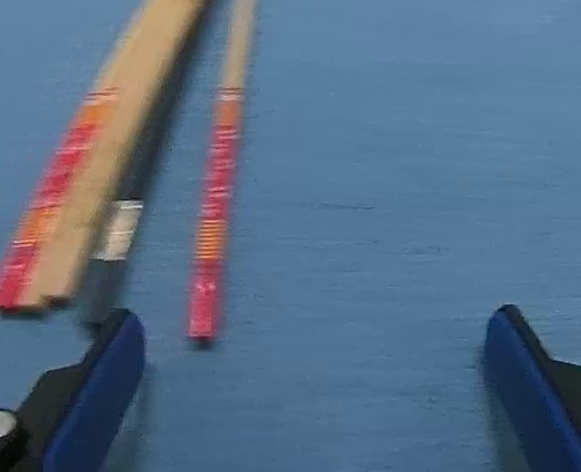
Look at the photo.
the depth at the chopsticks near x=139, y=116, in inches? 7.0 in.
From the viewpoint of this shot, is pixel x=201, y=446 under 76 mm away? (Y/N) N.
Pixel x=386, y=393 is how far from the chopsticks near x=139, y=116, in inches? 4.7 in.
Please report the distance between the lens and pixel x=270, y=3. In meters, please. 0.213 m.
